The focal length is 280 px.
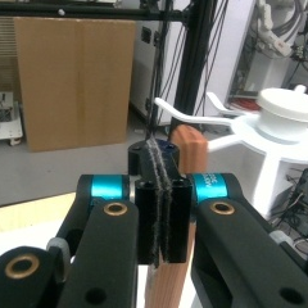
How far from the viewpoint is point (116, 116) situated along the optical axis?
6.686ft

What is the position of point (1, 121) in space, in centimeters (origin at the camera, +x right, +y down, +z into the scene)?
(-117.3, -25.3, 202.8)

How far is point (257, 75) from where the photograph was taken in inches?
111.82

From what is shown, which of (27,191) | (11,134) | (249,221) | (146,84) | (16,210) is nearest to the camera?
(249,221)

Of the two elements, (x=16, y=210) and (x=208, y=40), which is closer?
(x=16, y=210)

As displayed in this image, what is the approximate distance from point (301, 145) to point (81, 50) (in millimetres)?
1754

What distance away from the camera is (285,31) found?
2.525 meters

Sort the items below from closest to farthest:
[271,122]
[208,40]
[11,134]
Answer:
[271,122]
[208,40]
[11,134]

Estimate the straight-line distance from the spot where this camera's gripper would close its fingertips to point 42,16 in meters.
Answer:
1.116

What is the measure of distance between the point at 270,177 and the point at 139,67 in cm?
231.1

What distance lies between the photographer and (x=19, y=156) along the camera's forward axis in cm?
183.4

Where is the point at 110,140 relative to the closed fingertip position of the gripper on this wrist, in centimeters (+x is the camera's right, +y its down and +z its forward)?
(-33.2, -11.0, 201.9)

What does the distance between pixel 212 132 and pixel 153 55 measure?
2.836 ft

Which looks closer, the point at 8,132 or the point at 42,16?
the point at 42,16

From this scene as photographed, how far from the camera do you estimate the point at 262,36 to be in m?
2.475

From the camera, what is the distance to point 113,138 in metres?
2.130

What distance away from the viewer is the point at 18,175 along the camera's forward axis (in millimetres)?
1663

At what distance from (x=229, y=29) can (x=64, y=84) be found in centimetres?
131.6

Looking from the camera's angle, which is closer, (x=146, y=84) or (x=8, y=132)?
(x=8, y=132)

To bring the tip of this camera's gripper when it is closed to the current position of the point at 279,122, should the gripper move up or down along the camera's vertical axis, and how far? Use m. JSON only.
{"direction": "up", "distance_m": 0.018}

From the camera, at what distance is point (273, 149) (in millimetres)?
112

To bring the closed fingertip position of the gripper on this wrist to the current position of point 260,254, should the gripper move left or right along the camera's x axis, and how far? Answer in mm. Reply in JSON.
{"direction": "right", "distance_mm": 25}

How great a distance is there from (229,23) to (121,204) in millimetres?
2371

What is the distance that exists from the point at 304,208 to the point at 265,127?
163.6cm

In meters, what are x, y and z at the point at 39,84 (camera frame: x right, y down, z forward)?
(-0.721, -0.439, 1.676)

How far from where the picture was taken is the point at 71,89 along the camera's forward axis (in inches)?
69.95

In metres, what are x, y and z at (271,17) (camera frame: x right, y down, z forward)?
(0.968, -1.142, 2.437)
